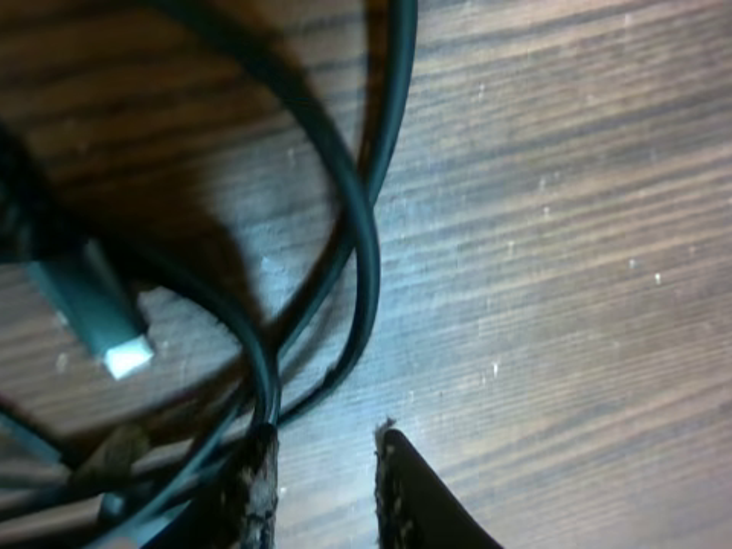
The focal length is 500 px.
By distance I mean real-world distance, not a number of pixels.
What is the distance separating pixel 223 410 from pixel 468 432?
7.0 cm

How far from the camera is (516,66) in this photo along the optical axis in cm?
8.1

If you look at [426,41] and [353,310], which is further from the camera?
[353,310]

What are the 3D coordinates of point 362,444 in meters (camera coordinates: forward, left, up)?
(0.134, 0.001, -0.046)

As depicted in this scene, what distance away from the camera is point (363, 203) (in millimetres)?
87

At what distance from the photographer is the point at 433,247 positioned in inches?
3.93

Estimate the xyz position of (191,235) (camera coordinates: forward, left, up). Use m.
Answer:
(0.086, 0.031, 0.007)

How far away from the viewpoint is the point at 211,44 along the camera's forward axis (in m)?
0.069

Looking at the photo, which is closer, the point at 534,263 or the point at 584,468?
the point at 534,263

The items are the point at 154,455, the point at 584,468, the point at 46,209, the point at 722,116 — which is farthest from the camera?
the point at 584,468

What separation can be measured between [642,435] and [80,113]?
0.178 metres

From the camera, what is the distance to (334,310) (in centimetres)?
10.4

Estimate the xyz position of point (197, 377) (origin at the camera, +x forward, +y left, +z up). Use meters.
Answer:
(0.106, 0.037, -0.023)

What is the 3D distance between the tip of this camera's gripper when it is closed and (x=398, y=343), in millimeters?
30

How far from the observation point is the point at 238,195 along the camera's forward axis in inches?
3.29

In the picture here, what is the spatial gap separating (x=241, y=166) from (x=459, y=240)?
4.5cm

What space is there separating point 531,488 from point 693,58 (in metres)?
0.137

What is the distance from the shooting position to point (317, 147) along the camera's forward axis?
81mm

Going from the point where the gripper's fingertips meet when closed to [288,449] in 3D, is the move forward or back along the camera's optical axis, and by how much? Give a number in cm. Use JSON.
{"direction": "forward", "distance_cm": 3.4}

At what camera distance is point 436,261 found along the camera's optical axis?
102mm

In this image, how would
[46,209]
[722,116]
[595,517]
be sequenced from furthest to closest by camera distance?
[595,517] > [722,116] > [46,209]

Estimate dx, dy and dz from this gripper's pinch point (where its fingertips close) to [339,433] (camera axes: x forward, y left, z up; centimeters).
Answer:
(3.5, 0.0, -0.8)

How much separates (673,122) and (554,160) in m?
0.023

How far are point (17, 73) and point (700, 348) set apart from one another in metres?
0.167

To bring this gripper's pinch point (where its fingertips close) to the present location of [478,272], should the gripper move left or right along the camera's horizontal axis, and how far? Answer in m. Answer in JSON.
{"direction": "right", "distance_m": 0.031}

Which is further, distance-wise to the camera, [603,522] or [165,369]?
[603,522]

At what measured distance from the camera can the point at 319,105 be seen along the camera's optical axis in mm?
78
